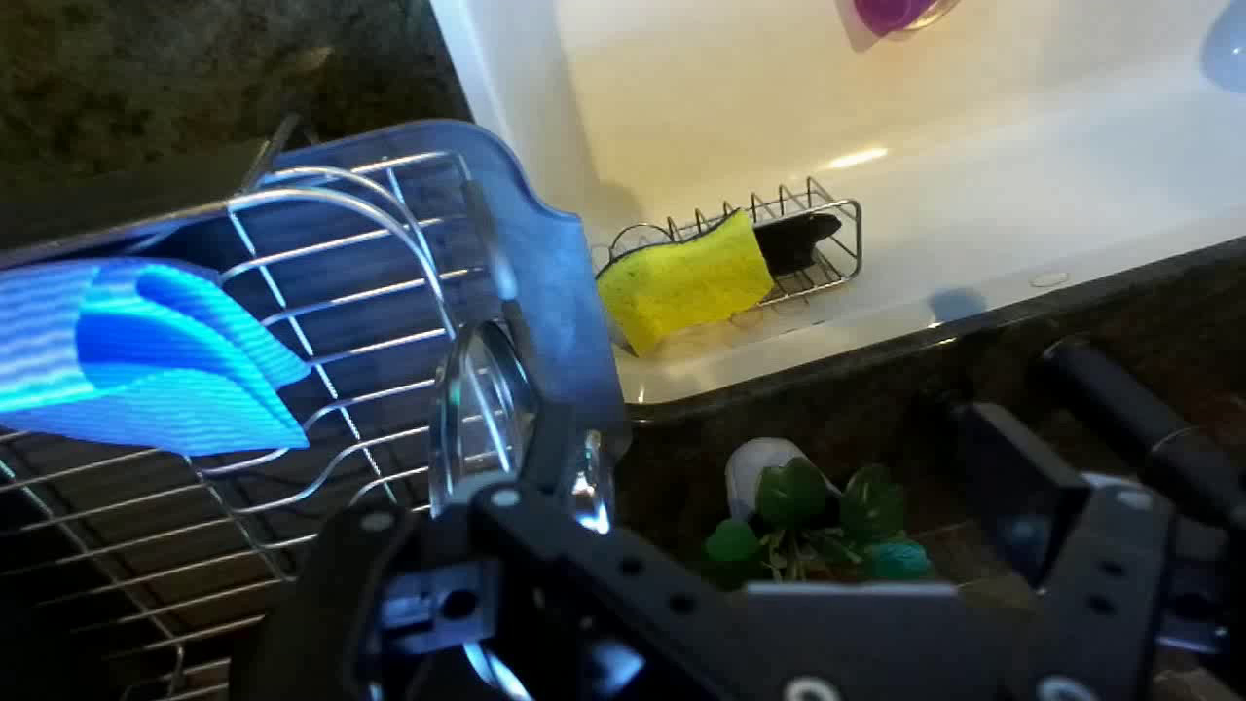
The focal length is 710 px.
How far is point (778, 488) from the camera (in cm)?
45.6
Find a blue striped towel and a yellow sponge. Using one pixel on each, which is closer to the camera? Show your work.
Blue striped towel: pixel (140, 361), depth: about 25.0 cm
Yellow sponge: pixel (677, 285), depth: about 51.1 cm
Compare the depths: 25.0 < 51.1
Answer: blue striped towel
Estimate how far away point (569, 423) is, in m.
0.143
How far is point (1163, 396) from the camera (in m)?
0.584
